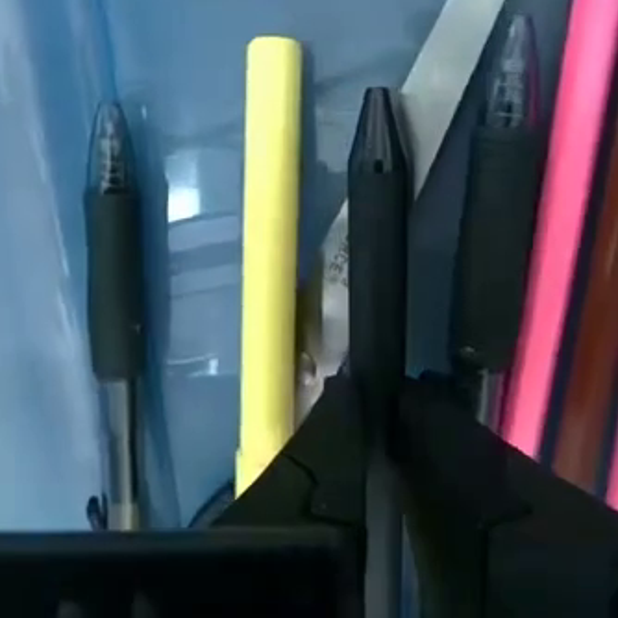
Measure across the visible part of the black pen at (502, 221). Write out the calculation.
Physical size ≈ 1.1 cm
Edge pixels: (463, 216), (533, 226)
Size in pixels = √((533 − 463)² + (226 − 216)²) = 71 px
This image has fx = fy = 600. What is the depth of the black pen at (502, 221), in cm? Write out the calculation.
Depth = focal length × physical size / size in pixels = 600 × 1.1 / 71 = 9.3 cm
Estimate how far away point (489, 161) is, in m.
0.09
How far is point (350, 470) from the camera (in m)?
0.07
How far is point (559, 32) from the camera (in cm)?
8.8
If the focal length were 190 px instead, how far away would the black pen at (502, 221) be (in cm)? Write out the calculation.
Depth = focal length × physical size / size in pixels = 190 × 1.1 / 71 = 2.9 cm
